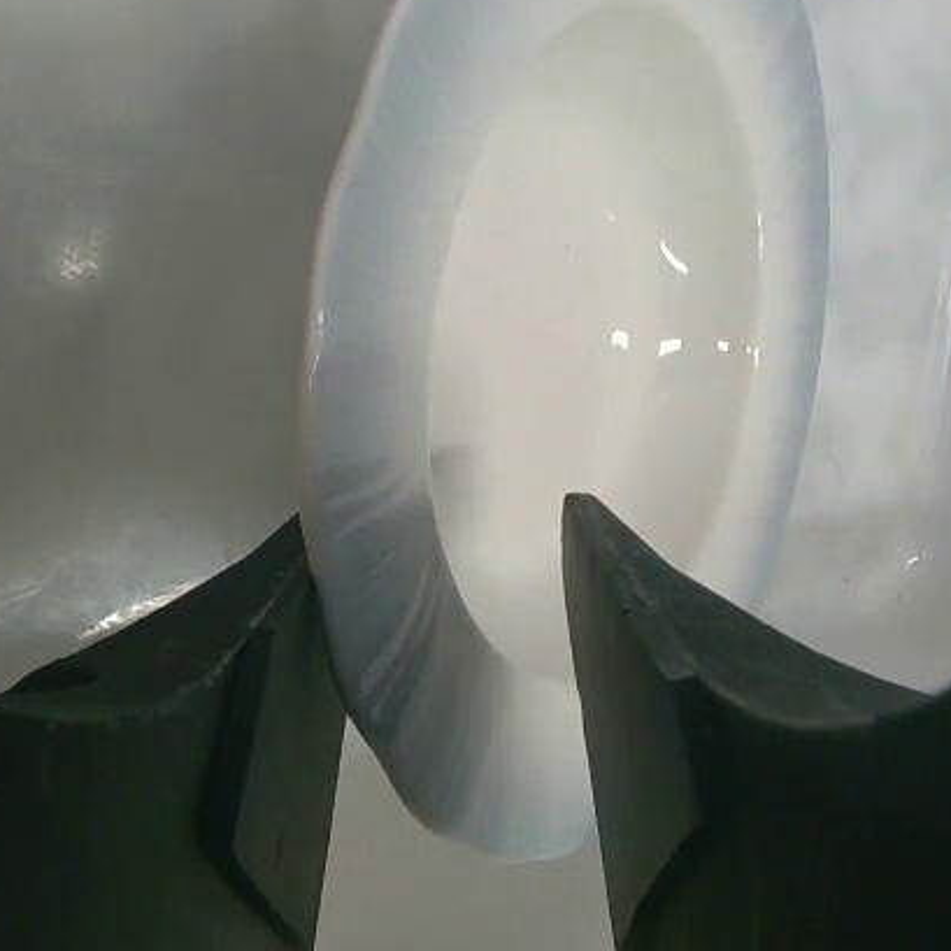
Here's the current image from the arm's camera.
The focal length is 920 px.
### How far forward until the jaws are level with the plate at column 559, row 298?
~6.5 centimetres

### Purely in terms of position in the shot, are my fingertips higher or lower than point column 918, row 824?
Higher

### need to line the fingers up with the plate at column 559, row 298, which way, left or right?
Right

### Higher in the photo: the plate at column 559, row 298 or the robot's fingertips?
The plate at column 559, row 298

